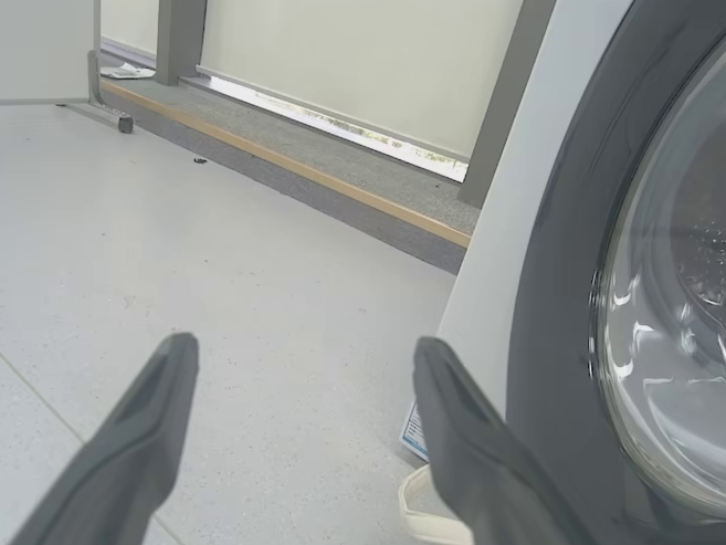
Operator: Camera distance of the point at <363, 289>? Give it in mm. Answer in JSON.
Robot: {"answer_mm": 1171}
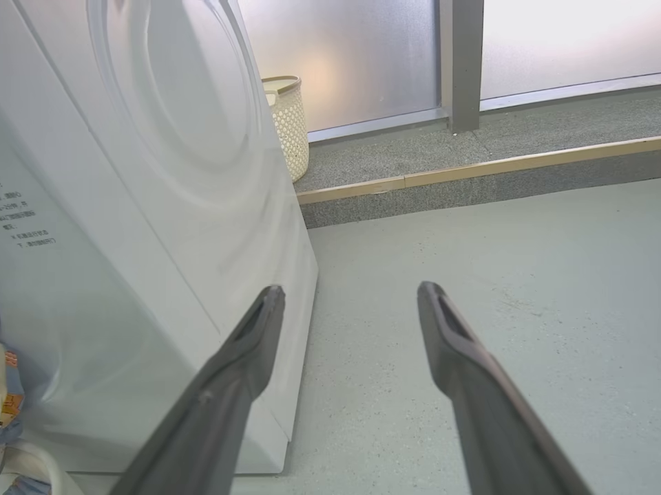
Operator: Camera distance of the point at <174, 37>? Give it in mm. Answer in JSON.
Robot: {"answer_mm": 328}
